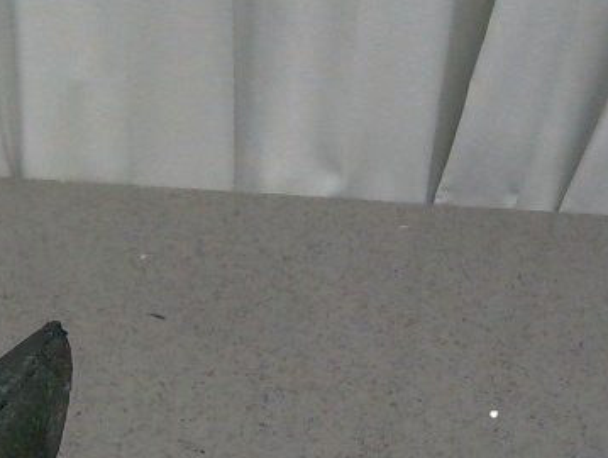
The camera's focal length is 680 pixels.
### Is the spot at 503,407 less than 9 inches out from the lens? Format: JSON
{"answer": false}

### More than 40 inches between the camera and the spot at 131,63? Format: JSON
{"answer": false}

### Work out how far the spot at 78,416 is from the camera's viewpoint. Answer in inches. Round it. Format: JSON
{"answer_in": 17}

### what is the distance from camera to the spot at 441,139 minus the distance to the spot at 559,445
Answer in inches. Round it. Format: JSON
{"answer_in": 8}

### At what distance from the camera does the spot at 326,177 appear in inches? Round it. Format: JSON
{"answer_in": 26}

